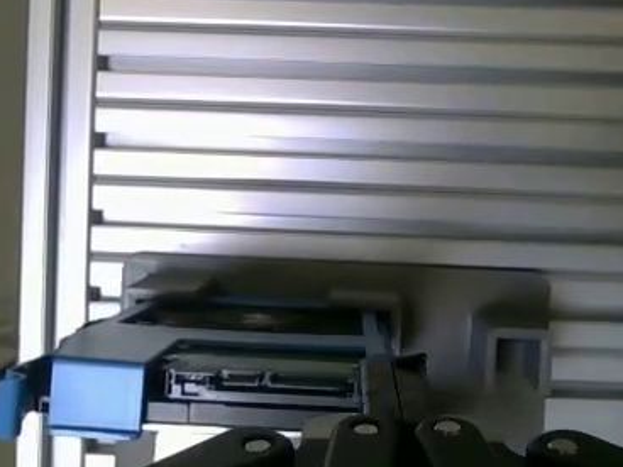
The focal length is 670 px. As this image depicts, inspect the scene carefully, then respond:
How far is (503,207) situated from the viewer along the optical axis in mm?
343

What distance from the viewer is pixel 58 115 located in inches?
14.00

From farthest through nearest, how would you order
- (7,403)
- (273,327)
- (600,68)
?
1. (600,68)
2. (273,327)
3. (7,403)

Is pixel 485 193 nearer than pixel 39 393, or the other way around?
pixel 39 393

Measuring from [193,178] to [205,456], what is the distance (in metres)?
0.254

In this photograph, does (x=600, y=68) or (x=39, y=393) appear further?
(x=600, y=68)

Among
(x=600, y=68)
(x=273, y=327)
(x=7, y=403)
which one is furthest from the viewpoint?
(x=600, y=68)

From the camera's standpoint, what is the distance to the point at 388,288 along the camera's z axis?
13.66 inches

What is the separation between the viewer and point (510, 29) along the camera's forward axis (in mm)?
334

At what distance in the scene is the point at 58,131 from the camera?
0.356 metres

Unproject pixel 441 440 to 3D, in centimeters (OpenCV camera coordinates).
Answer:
(2.2, 3.5, 11.7)

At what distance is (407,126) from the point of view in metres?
0.342

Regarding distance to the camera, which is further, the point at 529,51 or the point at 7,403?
the point at 529,51

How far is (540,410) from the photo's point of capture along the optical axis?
34.6 centimetres

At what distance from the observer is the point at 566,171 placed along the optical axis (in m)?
0.340

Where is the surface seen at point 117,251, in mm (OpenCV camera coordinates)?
(-101, 9, 355)

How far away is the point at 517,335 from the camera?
305 mm

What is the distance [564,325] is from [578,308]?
11mm

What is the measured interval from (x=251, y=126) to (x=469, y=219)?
0.402 feet

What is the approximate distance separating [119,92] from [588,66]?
24.4 cm

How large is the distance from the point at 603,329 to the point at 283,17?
232 millimetres

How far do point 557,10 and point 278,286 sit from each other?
0.203 metres

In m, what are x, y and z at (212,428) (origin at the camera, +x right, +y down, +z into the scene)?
(-0.029, 0.056, 0.201)
